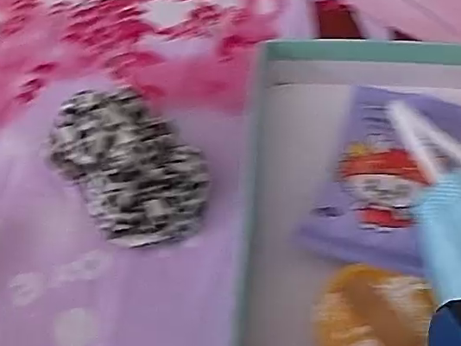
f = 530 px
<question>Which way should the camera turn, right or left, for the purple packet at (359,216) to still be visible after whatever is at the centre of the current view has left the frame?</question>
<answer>right</answer>
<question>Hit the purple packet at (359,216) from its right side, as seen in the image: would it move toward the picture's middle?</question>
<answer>yes</answer>
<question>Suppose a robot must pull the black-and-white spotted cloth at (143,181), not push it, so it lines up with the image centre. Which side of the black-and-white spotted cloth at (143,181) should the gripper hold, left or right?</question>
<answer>right</answer>
